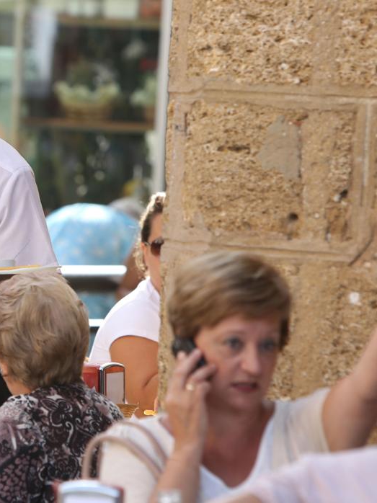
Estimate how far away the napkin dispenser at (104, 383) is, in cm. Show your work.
Edges: (82, 379), (125, 379)
True span ≈ 12.1 cm
Span in pixels = 125 - 82 = 43 px
Focal length ≈ 2760 px
Distance = focal length · true span / span in pixels = 2760 · 12.1 / 43 = 776.7 cm
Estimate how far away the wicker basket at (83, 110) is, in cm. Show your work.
Edges: (61, 109), (111, 112)
True span ≈ 34.9 cm
Span in pixels = √((111 - 61)² + (112 - 109)²) = 50 px
Distance = focal length · true span / span in pixels = 2760 · 34.9 / 50 = 1926.5 cm
